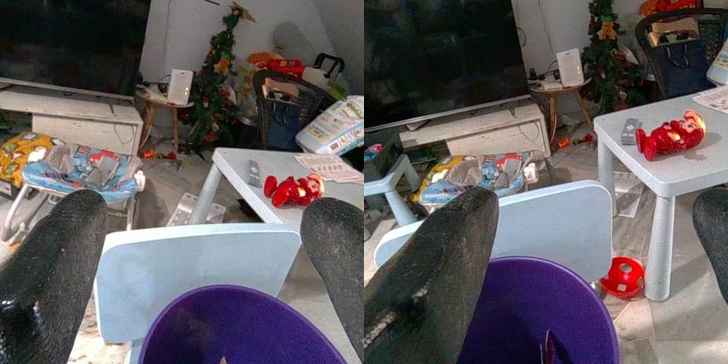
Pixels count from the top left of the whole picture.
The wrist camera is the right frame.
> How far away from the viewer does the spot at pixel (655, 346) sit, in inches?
About 33.5 inches
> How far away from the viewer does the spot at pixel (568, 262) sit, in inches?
About 20.8 inches
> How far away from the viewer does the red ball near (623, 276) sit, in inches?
About 40.3 inches
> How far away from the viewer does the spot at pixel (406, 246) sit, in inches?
About 3.2 inches
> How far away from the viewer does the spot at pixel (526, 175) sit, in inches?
About 45.4 inches
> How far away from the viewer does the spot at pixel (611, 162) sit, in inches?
About 46.1 inches
